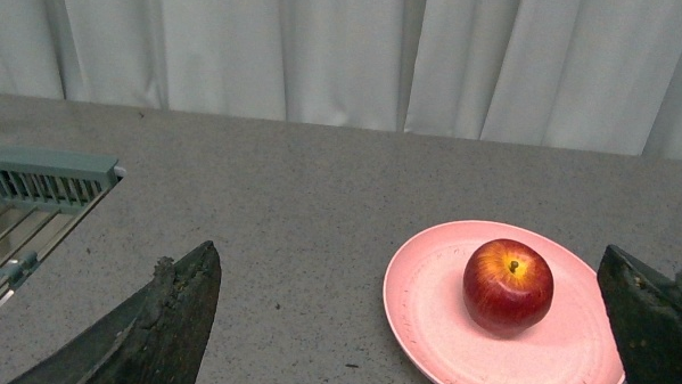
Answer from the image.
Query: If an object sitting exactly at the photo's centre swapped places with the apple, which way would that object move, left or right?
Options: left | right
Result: right
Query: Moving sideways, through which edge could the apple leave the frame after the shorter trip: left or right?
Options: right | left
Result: right
